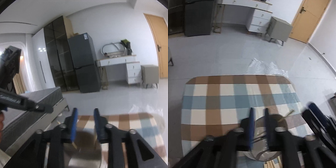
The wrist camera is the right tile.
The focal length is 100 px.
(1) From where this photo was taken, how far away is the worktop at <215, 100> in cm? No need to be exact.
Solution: 38 cm.
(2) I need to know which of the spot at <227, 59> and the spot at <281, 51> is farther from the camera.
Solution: The spot at <281, 51>.
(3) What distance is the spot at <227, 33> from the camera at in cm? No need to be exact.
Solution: 159 cm.
